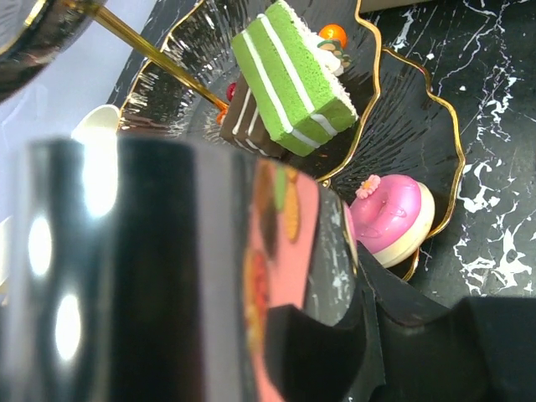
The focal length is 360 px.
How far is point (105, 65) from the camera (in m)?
0.61
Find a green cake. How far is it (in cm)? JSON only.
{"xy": [306, 109], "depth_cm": 15.9}
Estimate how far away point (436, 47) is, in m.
0.33
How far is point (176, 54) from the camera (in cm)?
25.7
